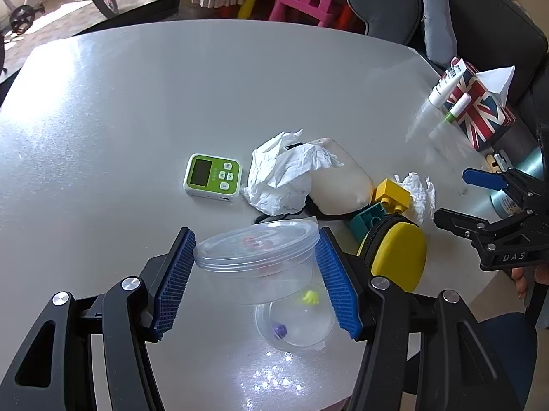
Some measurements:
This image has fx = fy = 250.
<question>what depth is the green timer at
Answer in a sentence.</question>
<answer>Seen from the camera, the green timer lies at a depth of 21.3 centimeters.</answer>
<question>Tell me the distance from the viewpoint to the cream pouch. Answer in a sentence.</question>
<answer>From where the picture was taken, the cream pouch is about 22.2 centimeters away.</answer>
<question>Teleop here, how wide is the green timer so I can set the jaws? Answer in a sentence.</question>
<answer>For the green timer, the width is 4.8 centimeters.</answer>
